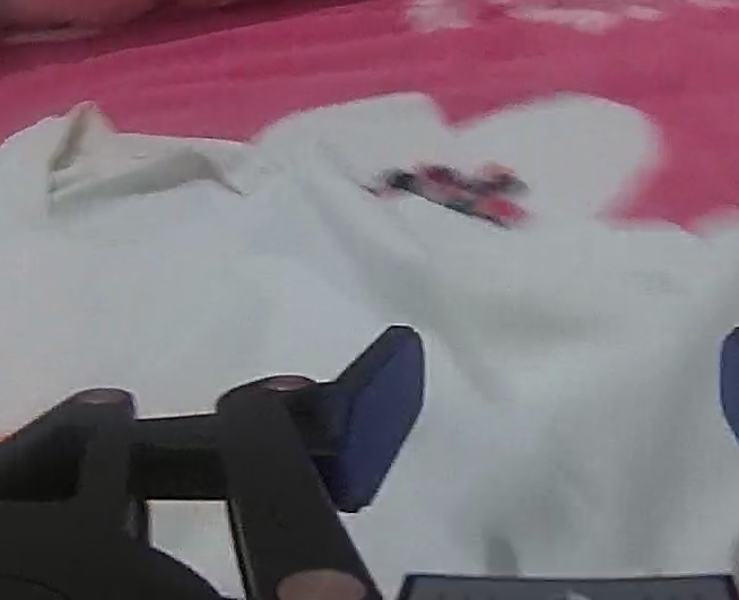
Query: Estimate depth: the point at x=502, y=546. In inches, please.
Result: About 8.8 inches
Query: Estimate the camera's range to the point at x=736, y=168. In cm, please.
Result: About 31.8 centimetres
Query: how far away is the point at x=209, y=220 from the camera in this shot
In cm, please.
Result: About 37.6 centimetres
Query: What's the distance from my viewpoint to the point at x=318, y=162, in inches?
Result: About 14.4 inches
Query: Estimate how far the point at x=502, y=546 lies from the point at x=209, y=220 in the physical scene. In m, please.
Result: About 0.212 metres
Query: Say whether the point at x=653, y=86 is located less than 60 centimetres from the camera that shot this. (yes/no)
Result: Yes
